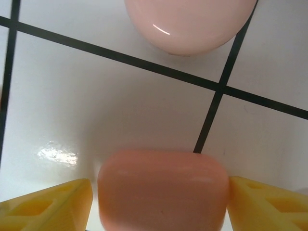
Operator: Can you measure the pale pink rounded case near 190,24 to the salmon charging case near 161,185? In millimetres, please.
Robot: 64
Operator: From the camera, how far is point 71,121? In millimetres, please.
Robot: 95
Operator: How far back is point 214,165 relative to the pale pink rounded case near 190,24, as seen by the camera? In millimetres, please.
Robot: 22
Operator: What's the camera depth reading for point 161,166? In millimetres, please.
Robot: 83
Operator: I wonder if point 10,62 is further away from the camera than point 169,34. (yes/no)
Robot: yes
